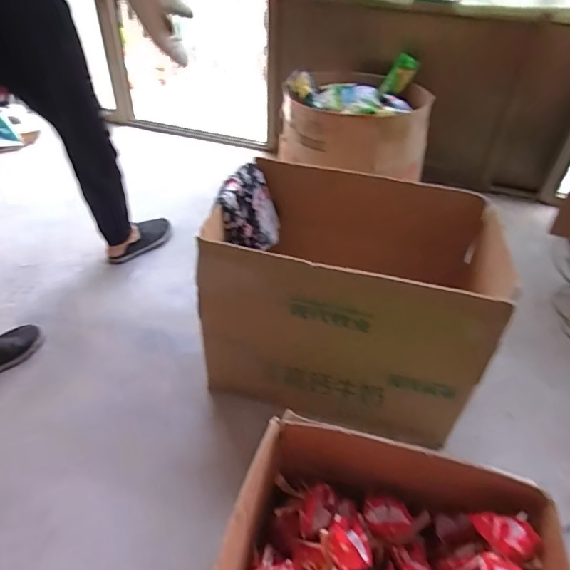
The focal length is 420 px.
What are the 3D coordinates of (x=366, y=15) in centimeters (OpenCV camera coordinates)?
(30.4, -100.5, 157.9)

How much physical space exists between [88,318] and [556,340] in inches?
50.15

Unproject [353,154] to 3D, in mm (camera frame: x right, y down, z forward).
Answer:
(213, -410, 1329)

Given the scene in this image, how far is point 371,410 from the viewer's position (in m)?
0.872

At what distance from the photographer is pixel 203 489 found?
0.836 metres

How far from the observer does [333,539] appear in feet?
1.870

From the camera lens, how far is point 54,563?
0.743m

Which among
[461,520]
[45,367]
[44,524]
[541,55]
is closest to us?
[461,520]

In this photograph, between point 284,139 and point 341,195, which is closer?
point 341,195

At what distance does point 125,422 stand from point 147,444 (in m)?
0.084

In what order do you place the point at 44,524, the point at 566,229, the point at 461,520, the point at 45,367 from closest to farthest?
1. the point at 461,520
2. the point at 44,524
3. the point at 45,367
4. the point at 566,229

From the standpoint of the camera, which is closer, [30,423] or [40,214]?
[30,423]

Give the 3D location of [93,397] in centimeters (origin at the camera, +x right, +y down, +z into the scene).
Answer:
(-45.3, 26.6, 100.4)

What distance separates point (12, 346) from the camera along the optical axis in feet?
3.349

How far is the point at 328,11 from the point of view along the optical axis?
1599 millimetres

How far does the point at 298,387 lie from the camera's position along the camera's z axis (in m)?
0.874

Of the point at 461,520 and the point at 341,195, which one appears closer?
the point at 461,520

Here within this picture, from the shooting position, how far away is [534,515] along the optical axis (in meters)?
0.538

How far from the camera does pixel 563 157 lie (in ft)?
5.198

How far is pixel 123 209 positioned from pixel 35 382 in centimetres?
56.7

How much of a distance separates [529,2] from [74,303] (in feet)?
5.446

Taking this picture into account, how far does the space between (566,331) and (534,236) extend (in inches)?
18.07

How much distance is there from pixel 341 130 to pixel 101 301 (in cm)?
86.9
